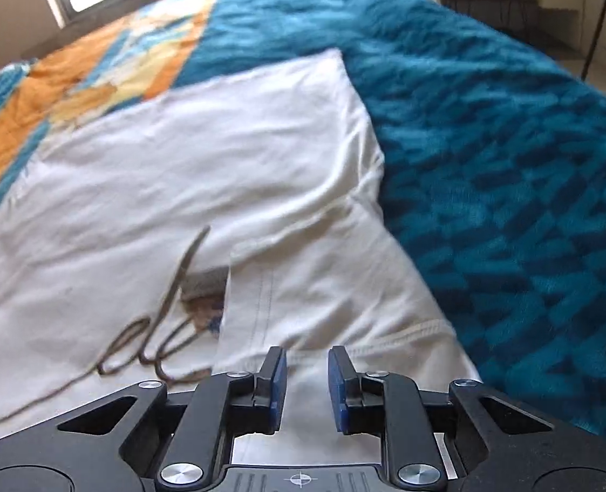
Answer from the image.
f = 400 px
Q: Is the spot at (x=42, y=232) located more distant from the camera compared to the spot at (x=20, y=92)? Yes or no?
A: no
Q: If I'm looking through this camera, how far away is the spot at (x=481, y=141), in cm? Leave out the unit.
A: 25.4
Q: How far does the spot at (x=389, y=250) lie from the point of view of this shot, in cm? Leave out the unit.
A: 20.7
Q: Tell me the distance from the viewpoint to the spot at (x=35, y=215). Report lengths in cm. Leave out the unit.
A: 36.3
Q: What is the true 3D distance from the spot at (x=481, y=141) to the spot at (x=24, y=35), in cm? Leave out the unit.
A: 247.0
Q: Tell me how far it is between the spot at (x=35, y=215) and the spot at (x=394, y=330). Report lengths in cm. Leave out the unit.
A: 38.6
